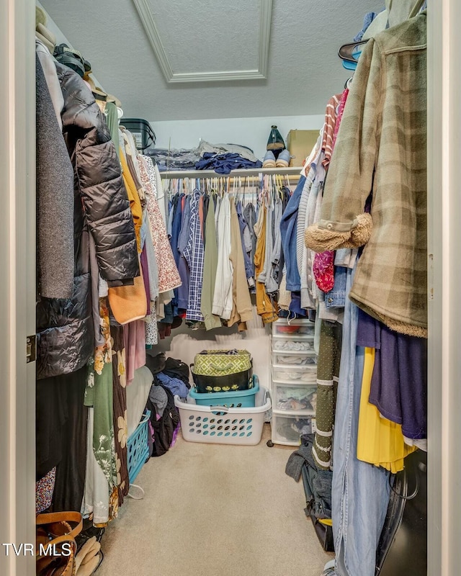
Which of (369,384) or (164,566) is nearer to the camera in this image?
(369,384)

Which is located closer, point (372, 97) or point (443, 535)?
point (443, 535)

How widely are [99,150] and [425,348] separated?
3.25 ft

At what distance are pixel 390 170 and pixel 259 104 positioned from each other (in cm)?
177

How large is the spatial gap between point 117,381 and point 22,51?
97 cm

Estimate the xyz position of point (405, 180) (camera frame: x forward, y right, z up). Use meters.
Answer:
(0.63, 0.40, 0.25)

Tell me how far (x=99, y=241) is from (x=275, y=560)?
1.34 meters

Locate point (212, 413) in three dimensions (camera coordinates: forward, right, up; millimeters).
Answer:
(1779, -113, -808)

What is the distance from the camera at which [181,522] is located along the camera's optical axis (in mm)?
1244

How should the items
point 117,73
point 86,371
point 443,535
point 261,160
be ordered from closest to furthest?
point 443,535, point 86,371, point 117,73, point 261,160

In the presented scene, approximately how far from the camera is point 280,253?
1652 millimetres

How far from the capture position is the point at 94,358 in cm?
97

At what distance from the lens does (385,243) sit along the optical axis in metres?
0.62

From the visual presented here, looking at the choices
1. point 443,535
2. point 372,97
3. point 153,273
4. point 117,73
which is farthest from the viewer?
point 117,73

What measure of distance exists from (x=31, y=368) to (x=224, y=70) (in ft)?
6.22

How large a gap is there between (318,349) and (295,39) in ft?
5.36

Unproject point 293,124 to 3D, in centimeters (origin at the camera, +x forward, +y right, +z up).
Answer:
(219, 50, 129)

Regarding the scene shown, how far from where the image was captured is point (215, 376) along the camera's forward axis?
1.80 meters

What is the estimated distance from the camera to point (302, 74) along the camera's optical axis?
173 centimetres

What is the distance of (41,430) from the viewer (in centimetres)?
80

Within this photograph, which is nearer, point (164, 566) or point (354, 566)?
point (354, 566)

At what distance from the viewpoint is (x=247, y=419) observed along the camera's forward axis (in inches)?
70.0

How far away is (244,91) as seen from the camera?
1883 millimetres
